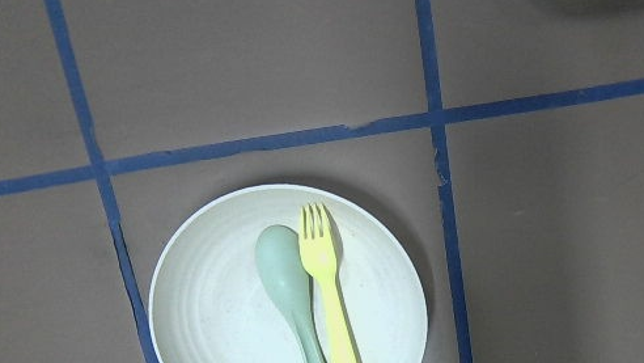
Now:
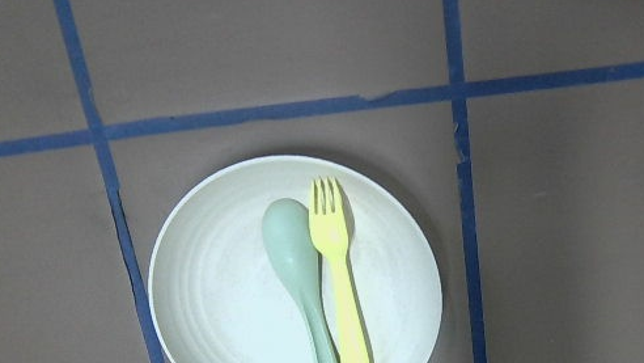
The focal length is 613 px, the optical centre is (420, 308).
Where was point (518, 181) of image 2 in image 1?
[497, 201]
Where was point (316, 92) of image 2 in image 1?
[302, 124]
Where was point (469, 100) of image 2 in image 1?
[447, 126]
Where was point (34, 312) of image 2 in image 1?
[41, 340]
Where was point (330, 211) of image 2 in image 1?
[318, 235]
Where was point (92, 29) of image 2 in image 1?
[92, 73]
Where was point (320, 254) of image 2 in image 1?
[310, 277]
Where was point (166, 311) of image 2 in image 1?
[166, 335]
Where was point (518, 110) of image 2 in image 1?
[494, 135]
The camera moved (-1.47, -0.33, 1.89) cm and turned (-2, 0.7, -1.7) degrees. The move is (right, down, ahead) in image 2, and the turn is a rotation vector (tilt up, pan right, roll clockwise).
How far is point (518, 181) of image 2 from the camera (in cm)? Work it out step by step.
In image 1: (497, 201)
Lens distortion: small
Corrected for the turn = (497, 201) rotated by (2, -0.7, 1.7) degrees = (493, 181)
Shift in x = 493 - 518 = -25 px
Pixels from centre = 493 - 420 = 73 px
Depth = (focal length · move right - pixels from centre · move ahead) / shift = (613 · (-1.47) - 73 · 1.89) / (-25) = (-901.11 - 137.97) / (-25) = -1039.08 / (-25) = 41.6 cm
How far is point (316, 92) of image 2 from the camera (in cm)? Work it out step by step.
In image 1: (302, 124)
Lens distortion: small
Corrected for the turn = (302, 124) rotated by (2, -0.7, 1.7) degrees = (299, 96)
Shift in x = 299 - 316 = -17 px
Pixels from centre = 299 - 420 = -121 px
Depth = (focal length · move right - pixels from centre · move ahead) / shift = (613 · (-1.47) - (-121) · 1.89) / (-17) = (-901.11 - (-228.69)) / (-17) = -672.42 / (-17) = 39.6 cm
